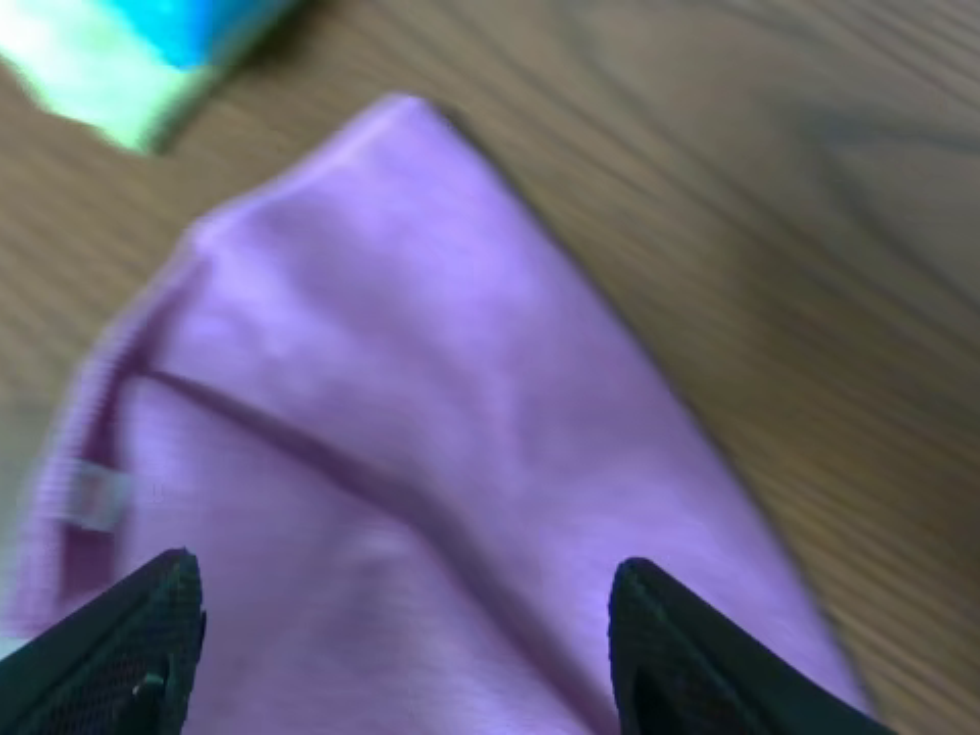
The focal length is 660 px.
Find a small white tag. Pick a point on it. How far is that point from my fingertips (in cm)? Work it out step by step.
Where the fingertips would meet: pixel (401, 608), depth ~ 9.5 cm
Small white tag: pixel (103, 486), depth ~ 23.3 cm
Forward = object depth - fingertip depth = 23.3 - 9.5 = 13.8 cm
Right of the fingertips ~ -10.5 cm
Down from the fingertips ~ 0.8 cm
Total distance = sqrt(forward**2 + right**2 + down**2) = sqrt(13.8**2 + (-10.5)**2 + 0.8**2) = 17.4 cm
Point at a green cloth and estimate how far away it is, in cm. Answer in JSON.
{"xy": [96, 78], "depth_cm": 23.1}
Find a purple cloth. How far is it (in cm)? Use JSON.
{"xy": [388, 421], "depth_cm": 23.6}
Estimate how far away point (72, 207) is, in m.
0.25
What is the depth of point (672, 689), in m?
0.07
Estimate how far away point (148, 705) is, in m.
0.08
